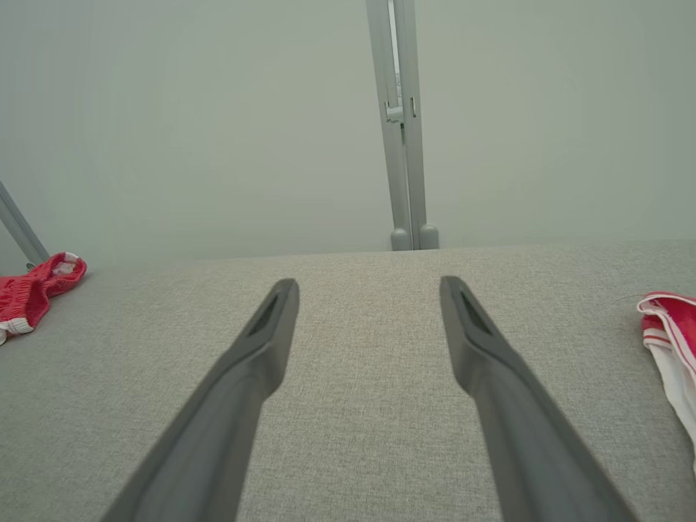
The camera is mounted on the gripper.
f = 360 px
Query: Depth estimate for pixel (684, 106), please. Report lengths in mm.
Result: 559 millimeters
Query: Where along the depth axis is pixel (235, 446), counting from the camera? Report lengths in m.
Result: 0.067 meters
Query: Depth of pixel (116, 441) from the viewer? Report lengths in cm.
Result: 27.0 centimeters
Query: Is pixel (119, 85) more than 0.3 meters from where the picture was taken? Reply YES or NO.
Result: YES
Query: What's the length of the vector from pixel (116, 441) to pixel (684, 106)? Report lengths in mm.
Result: 884 millimeters
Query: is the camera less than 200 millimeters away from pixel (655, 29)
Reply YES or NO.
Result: NO
